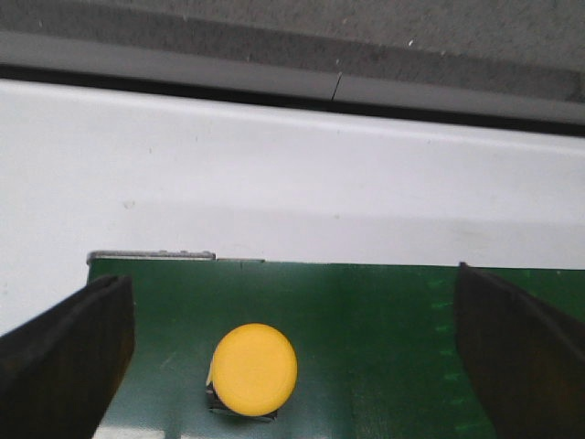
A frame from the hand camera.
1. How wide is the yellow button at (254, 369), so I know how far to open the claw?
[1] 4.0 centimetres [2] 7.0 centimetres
1
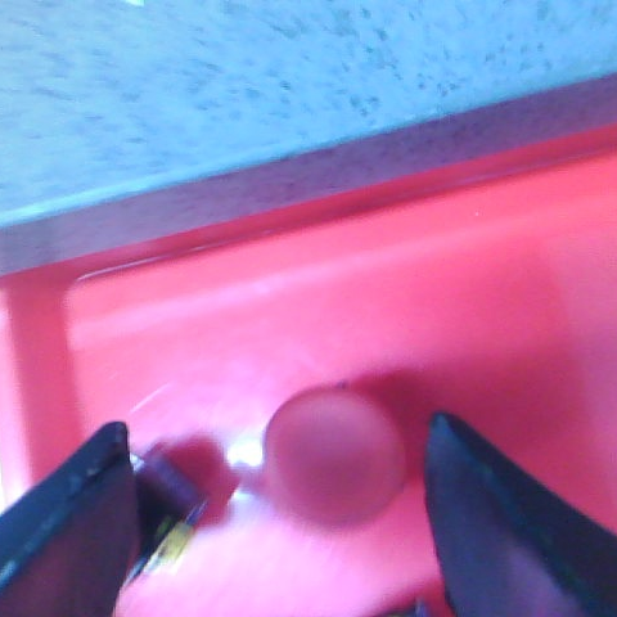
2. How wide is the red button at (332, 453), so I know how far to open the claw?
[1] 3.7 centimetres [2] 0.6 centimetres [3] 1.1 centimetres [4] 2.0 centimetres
1
